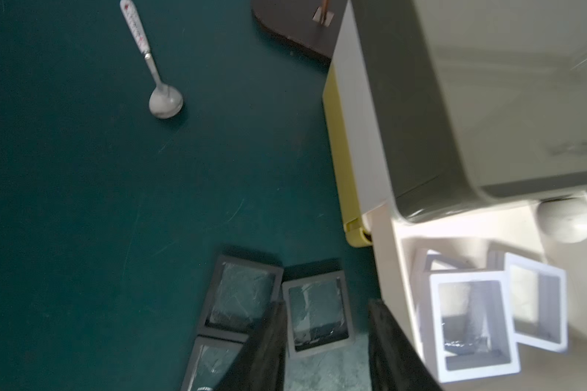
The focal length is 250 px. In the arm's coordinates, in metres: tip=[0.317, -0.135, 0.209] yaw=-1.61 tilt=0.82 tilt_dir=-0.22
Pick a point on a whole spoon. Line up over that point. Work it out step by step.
Whole spoon: at (165, 103)
Going straight down, the gripper lands at: (297, 286)
Offset right in the picture ≈ -0.161 m
Offset up in the picture ≈ 0.188 m
Picture right, in the arm's axes = (cos(yaw), sin(yaw)) = (cos(-1.61), sin(-1.61)) = (-0.039, -0.999)
Picture up, in the arm's axes = (-sin(yaw), cos(yaw)) = (0.999, -0.039)
Move = offset right * picture right + offset up * picture up = -0.161 * (-0.039, -0.999) + 0.188 * (0.999, -0.039) = (0.194, 0.154) m
New position = tip + move = (0.317, -0.135) + (0.194, 0.154) = (0.511, 0.019) m
Length of the move = sqrt(0.194^2 + 0.154^2) = 0.248 m
Already lined up (within 0.02 m)? 0.248 >= 0.02, so no
